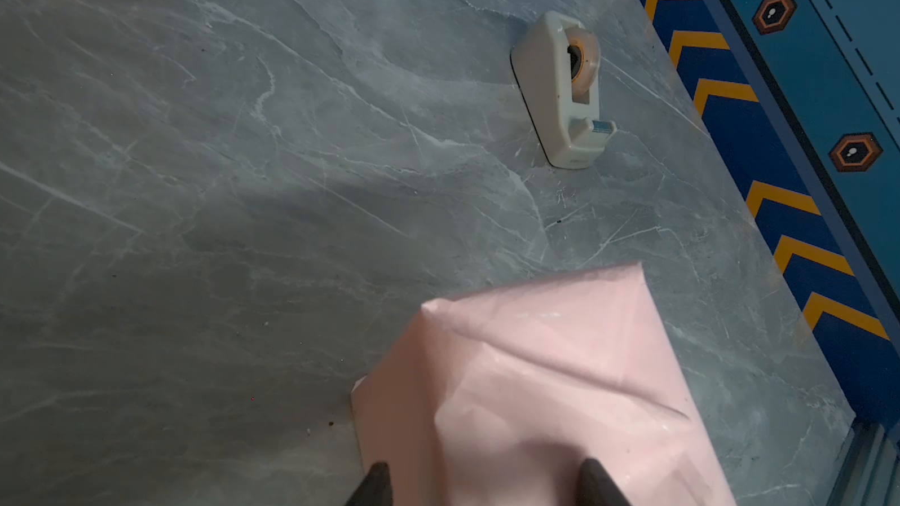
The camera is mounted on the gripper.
The real width of the small beige tape dispenser located at x=557, y=53 is roughly 61 mm.
